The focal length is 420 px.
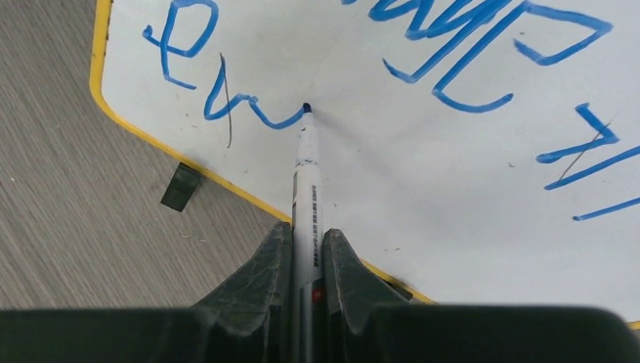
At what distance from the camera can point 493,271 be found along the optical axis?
222 millimetres

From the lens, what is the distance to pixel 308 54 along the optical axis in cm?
15.5

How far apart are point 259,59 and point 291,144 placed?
4.5cm

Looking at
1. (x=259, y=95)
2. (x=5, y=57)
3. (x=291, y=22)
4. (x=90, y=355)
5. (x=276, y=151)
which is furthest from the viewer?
(x=5, y=57)

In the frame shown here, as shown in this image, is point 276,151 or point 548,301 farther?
point 548,301

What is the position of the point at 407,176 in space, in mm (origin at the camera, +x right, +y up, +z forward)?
(39, 2, 188)

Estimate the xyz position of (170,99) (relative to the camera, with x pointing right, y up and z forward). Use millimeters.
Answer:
(-69, 38, 195)

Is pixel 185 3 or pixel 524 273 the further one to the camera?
pixel 524 273

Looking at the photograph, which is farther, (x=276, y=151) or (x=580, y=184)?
(x=276, y=151)

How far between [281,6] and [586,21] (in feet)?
0.30

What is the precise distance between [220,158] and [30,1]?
0.442 feet

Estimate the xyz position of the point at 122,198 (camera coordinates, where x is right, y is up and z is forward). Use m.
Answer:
(-0.116, -0.010, 0.248)

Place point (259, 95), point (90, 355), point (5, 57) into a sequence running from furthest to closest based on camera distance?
1. point (5, 57)
2. point (259, 95)
3. point (90, 355)

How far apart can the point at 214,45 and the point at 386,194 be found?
100 mm

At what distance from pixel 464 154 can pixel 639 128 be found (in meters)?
0.06

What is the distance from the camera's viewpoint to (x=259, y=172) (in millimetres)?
218

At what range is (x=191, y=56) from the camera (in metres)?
0.17

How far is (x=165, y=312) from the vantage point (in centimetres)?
3.5

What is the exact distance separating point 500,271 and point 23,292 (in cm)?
27.0

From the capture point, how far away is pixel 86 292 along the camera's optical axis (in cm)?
25.1

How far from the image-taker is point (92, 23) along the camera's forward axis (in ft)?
0.76

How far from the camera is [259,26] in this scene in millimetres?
152

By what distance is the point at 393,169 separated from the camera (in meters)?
0.19
